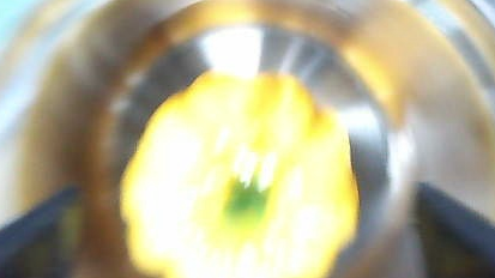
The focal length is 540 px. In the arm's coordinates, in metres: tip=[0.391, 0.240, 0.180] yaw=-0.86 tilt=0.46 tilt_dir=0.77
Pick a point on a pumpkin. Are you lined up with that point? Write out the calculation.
Pumpkin: at (236, 197)
Going straight down, the gripper lands at: (250, 181)
Gap right in the picture ≈ -0.004 m
Gap up in the picture ≈ -0.005 m
Picture right, in the arm's axes = (cos(yaw), sin(yaw)) = (cos(-0.86), sin(-0.86)) = (0.652, -0.758)
Picture up, in the arm's axes = (-sin(yaw), cos(yaw)) = (0.758, 0.652)
Move = gap right * picture right + gap up * picture up = -0.004 * (0.652, -0.758) + (-0.005) * (0.758, 0.652) = (-0.006, 0.000) m
Target = tip + move = (0.391, 0.240) + (-0.006, 0.000) = (0.385, 0.240) m
Length of the move = sqrt((-0.006)^2 + 0.000^2) = 0.006 m
Lined up (within 0.02 m)? 0.006 < 0.02, so yes
